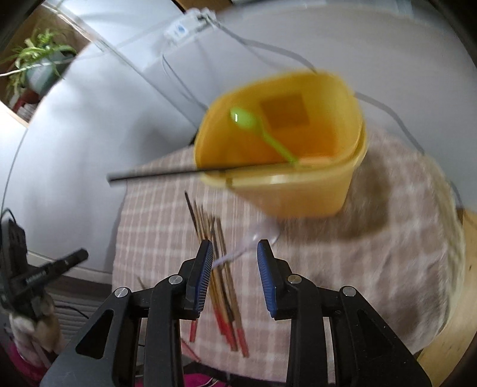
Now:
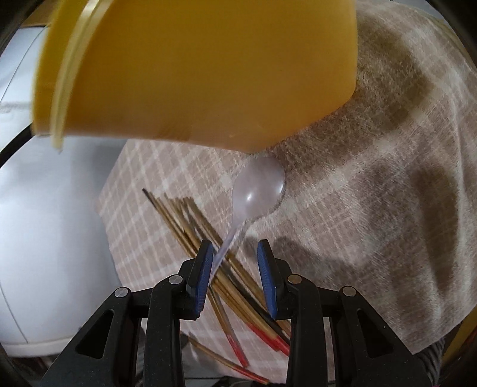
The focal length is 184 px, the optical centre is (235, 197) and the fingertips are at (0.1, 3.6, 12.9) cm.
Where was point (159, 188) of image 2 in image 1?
[199, 199]
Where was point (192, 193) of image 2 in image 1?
[221, 216]
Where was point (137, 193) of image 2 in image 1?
[177, 191]
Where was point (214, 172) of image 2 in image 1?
[242, 212]
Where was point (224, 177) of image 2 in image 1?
[246, 218]
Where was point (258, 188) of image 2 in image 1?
[262, 234]
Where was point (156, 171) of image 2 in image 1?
[202, 187]
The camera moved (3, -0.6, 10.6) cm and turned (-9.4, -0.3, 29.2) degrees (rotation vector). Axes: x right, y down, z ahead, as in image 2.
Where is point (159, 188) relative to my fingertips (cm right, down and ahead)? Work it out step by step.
In image 1: (199, 199)
Lens distortion: too large to triangulate
Depth ≈ 21.9 cm
Right of the camera ≈ -9.5 cm
Down from the camera ≈ -1.2 cm
From the fingertips = (right, down, depth) - fingertips = (-9.5, -1.2, 21.9) - (0.1, 3.6, 12.9) = (-9.6, -4.8, 9.0) cm
Between the fingers? no
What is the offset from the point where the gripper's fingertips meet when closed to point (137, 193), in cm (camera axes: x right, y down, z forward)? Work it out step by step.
In image 1: (177, 191)
Lens distortion: too large to triangulate
Depth ≈ 25.5 cm
Right of the camera ≈ -15.1 cm
Down from the camera ≈ -0.6 cm
From the fingertips = (right, down, depth) - fingertips = (-15.1, -0.6, 25.5) - (0.1, 3.6, 12.9) = (-15.2, -4.2, 12.6) cm
Between the fingers? no
